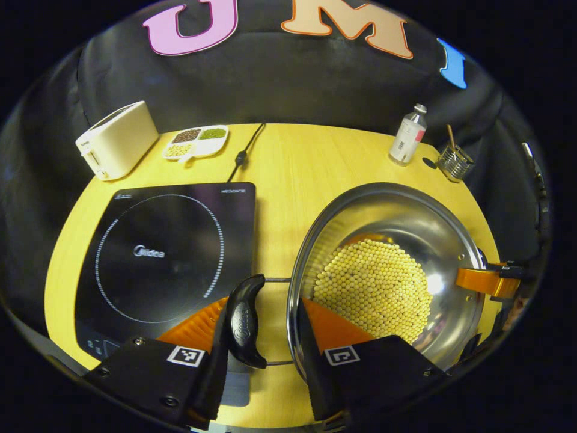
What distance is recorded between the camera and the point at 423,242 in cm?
19.1

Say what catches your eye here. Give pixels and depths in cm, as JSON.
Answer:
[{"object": "wooden table", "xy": [294, 162], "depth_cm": 37.2}, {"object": "cream toaster", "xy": [118, 140], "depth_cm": 25.8}, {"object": "steel pot", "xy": [390, 207], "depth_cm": 18.3}, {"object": "black induction cooktop", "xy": [163, 252], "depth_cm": 18.6}]

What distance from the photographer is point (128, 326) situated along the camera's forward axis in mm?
120

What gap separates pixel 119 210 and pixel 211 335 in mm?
275

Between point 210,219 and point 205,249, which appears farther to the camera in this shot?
point 210,219

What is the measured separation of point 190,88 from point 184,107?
71 millimetres

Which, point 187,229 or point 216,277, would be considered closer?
point 216,277

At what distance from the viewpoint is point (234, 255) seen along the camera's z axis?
196 mm

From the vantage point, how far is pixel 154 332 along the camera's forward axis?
125 millimetres

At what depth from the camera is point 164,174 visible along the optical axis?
336 millimetres

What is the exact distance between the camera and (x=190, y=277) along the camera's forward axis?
17.4 cm

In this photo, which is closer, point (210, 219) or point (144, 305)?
point (144, 305)

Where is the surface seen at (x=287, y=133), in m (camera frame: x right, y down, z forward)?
(0.003, -0.237, 0.446)

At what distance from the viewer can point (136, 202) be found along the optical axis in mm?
227

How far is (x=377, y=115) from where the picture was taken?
0.450 m

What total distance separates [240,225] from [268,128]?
1.189 ft

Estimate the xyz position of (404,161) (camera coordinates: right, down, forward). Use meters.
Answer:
(0.286, -0.150, 0.390)

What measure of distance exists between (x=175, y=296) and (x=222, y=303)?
0.086 meters
